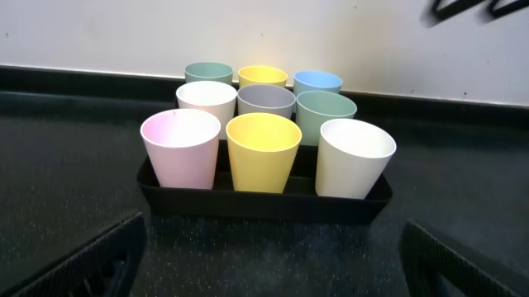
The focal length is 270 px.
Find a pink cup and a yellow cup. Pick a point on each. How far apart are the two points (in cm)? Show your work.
Pink cup: pixel (178, 131), depth ≈ 30.1 cm
Yellow cup: pixel (263, 133), depth ≈ 32.4 cm
Difference across the image ≈ 9.5 cm
Depth difference = 32.4 − 30.1 = 2.3 cm
Total distance = √(difference across the image² + depth difference²) = √(9.5² + 2.3²) = 9.8 cm
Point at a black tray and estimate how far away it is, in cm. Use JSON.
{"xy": [296, 205], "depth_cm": 27.8}
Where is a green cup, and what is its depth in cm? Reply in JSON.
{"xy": [324, 106], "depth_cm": 40.5}
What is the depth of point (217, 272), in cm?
23.9
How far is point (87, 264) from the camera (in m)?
0.07
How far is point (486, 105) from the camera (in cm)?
54.6
